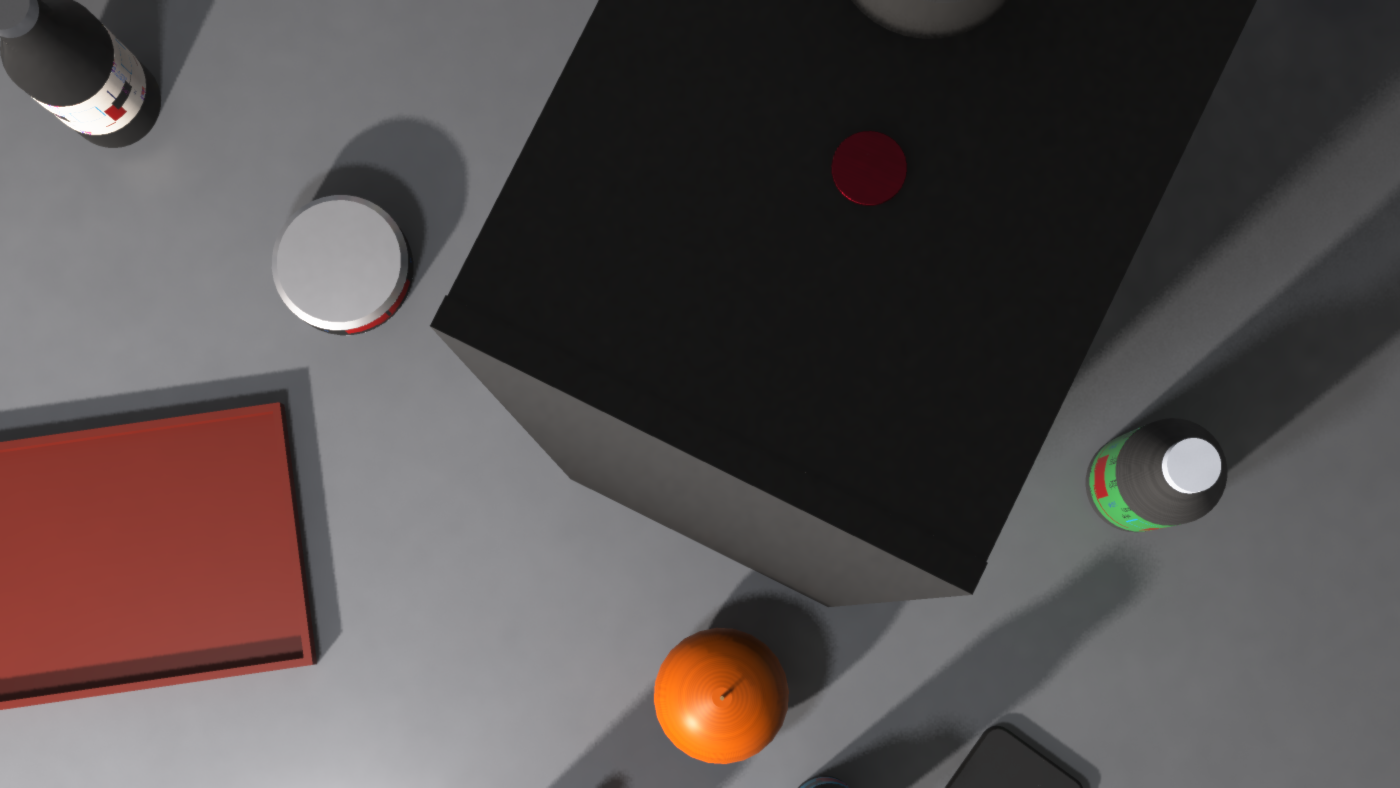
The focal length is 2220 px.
Prompt: what is distance of the can located at (342,265) to the camera
Answer in centimetres. A rough figure will do. Don't use digits.
Response: One hundred thirty-eight centimetres

Prompt: Guess how far the coin located at (869,168) is from the lens. Answer in centimetres. A rough figure will do. Don't use digits.
Response: Sixty-seven centimetres

Prompt: Find the distance between the spot at pixel (173,516) and the camera. Answer in centimetres. A rough figure will do. Don't use digits.
Response: One hundred thirty-nine centimetres

Prompt: Okay, the bottle located at (1157,476) versus the spot at pixel (946,440): which one's closer to the camera?
Response: The spot at pixel (946,440)

Prompt: What is the true 3D distance from the can located at (342,265) to the spot at pixel (434,358)? Answer in centimetres. A rough figure will do. Don't use digits.
Response: Eight centimetres

Prompt: Estimate the distance from the camera to the spot at pixel (126,579). Answer in centimetres. A rough figure will do. Don't use digits.
Response: One hundred thirty-nine centimetres

Prompt: How far into the scene is the spot at pixel (434,358), counting from the camera? Answer in centimetres. A rough figure will do. Don't use digits.
Response: One hundred forty centimetres

